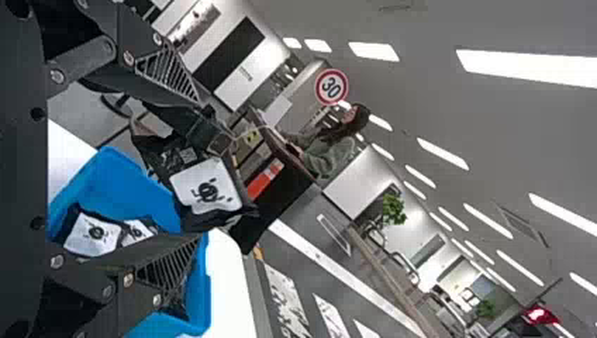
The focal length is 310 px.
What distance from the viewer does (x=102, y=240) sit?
403 millimetres

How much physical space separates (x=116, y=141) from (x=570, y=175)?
4.27m

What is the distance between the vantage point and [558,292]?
5.61 meters

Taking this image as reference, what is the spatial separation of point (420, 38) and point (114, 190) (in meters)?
3.41

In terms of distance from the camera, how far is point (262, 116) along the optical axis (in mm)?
2421

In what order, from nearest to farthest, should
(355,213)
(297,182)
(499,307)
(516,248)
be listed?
1. (297,182)
2. (516,248)
3. (499,307)
4. (355,213)

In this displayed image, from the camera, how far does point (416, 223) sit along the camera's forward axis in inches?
315.83

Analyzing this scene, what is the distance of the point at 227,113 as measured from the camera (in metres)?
7.35

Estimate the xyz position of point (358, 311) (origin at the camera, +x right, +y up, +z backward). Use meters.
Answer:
(0.729, -1.892, -3.990)

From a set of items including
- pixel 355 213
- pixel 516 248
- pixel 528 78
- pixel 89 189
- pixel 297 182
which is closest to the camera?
pixel 89 189

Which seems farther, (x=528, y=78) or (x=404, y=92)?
(x=404, y=92)

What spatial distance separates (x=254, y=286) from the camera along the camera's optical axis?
2.43 m

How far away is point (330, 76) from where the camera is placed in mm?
3874

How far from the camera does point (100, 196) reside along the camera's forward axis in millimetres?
553

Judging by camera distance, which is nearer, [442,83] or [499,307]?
[442,83]

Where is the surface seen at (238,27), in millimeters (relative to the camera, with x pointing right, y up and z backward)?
(-1495, 3280, -7110)

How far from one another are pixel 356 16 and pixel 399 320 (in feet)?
15.94

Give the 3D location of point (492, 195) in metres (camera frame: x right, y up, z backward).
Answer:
(3.020, -0.436, -4.840)

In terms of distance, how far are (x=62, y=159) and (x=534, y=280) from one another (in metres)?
7.79

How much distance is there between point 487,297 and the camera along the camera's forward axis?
21.699 ft

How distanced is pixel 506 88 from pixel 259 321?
9.665ft

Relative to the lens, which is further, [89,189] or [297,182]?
[297,182]

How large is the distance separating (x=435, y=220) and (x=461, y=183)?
276.8 centimetres
